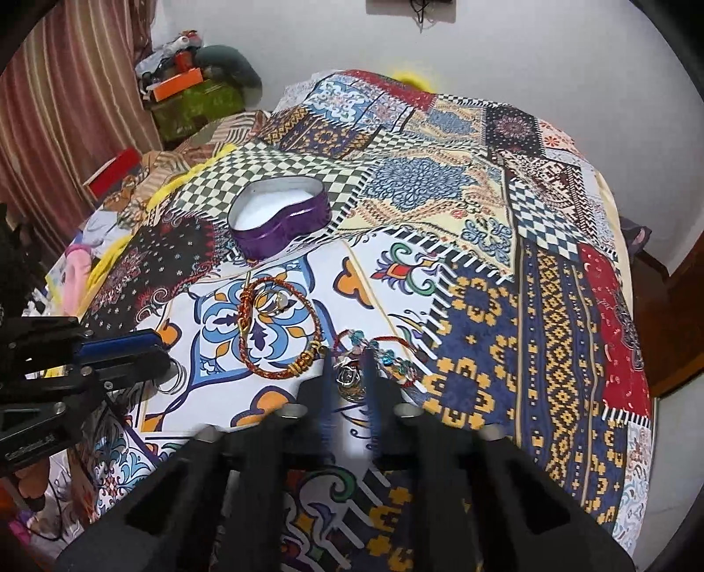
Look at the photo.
Would you say the bedspread at (484, 246) lies more than 100 millimetres from where the camera is? Don't guess: give skip if it isn't shown.
Yes

How much distance separates the camera from the spot at pixel (488, 103)? [millimetres] Number only.
534

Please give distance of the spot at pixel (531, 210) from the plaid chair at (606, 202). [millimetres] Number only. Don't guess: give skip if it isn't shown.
skip

What depth would a depth sensor at the camera report for the spot at pixel (333, 60)? [millimetres] Number only.
1025

